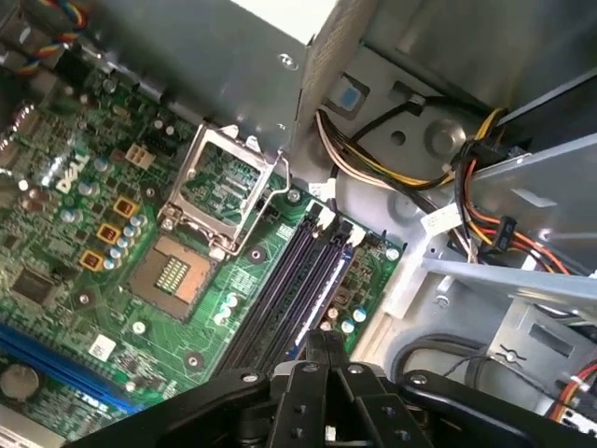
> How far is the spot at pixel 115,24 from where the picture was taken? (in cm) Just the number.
15.7
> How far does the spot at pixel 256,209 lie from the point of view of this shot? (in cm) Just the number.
22.2
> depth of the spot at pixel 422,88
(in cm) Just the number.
24.9
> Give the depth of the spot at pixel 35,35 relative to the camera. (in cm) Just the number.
18.1
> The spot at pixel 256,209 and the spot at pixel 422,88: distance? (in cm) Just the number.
14.0
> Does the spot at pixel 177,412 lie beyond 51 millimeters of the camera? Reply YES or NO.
YES
